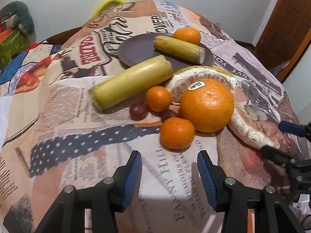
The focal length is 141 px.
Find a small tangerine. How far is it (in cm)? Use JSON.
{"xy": [177, 133], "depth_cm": 13.5}
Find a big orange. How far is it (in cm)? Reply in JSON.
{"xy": [207, 106], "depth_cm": 14.6}
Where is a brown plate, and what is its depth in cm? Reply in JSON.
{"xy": [137, 48], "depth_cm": 26.4}
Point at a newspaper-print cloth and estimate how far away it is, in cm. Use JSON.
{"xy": [96, 117], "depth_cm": 15.8}
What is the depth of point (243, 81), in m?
0.251
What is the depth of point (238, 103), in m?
0.211
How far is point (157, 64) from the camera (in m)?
0.164
